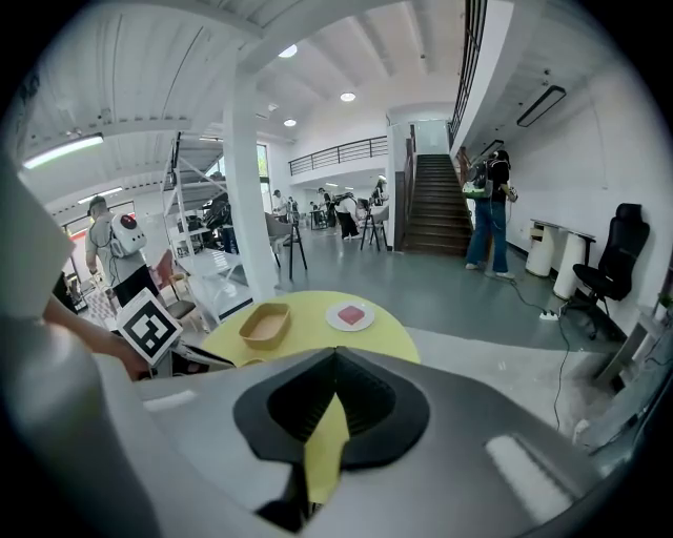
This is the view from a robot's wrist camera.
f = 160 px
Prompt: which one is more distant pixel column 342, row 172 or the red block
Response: pixel column 342, row 172

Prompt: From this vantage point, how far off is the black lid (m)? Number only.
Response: no black lid visible

